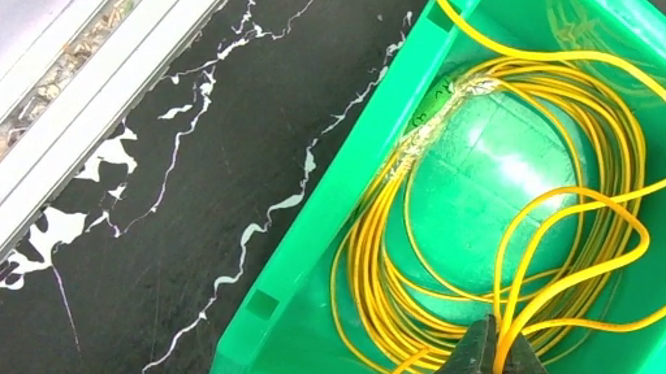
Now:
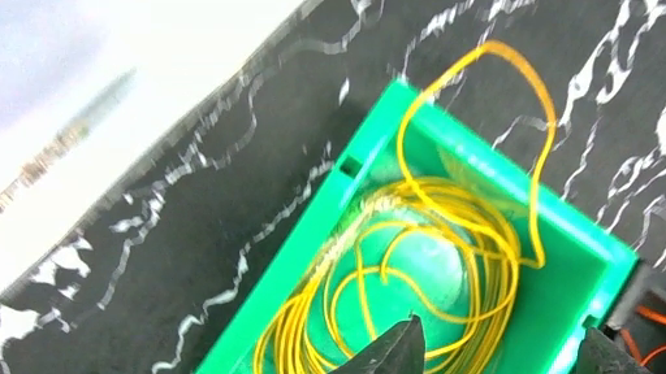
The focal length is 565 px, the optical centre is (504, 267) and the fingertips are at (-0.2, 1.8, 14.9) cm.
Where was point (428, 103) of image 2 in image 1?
out of view
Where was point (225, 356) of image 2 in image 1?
[286, 269]
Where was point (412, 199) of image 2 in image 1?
[511, 81]
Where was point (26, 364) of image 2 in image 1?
[78, 272]
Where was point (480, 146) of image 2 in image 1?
out of view
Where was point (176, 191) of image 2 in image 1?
[228, 70]
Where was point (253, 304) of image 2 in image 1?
[315, 207]
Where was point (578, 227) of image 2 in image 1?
out of view
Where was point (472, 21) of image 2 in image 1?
out of view
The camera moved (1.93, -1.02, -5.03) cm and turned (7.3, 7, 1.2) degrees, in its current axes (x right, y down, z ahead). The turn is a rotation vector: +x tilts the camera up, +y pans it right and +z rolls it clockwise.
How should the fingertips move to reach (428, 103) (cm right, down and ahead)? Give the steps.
In image 1: out of view, so can't triangulate
Depth by eye ≈ 20.0 cm
Right of the camera = (x - centre x) × depth / focal length = (428 - 504) × 20.0 / 565 = -2.7 cm
Down from the camera = (y - centre y) × depth / focal length = (103 - 267) × 20.0 / 565 = -5.8 cm
From the fingertips = (right, down, depth) - fingertips = (-2.7, -5.8, 20.0) - (-0.2, 1.8, 14.9) = (-2.5, -7.6, 5.1) cm
Between the fingers? no
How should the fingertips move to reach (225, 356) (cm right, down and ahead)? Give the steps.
In image 1: (286, 269)
Lens distortion: small
Corrected for the turn = (286, 269) rotated by (-7.3, -7, -1.2) degrees = (201, 349)
Parallax in x = 201 - 225 = -24 px
Pixels from centre = 201 - 504 = -303 px
Depth = (focal length × move right - pixels from centre × move ahead) / parallax = (565 × 1.93 - (-303) × (-5.03)) / (-24) = (1090.45 - 1524.09) / (-24) = -433.64 / (-24) = 18.1 cm
Right of the camera = (x - centre x) × depth / focal length = (225 - 504) × 18.1 / 565 = -8.9 cm
Down from the camera = (y - centre y) × depth / focal length = (356 - 267) × 18.1 / 565 = 2.9 cm
From the fingertips = (right, down, depth) - fingertips = (-8.9, 2.9, 18.1) - (-0.2, 1.8, 14.9) = (-8.7, 1.1, 3.2) cm
Between the fingers? no
